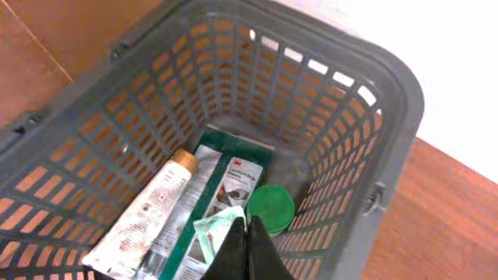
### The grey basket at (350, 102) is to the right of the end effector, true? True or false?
true

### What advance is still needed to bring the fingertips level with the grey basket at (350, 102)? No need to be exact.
approx. 24cm

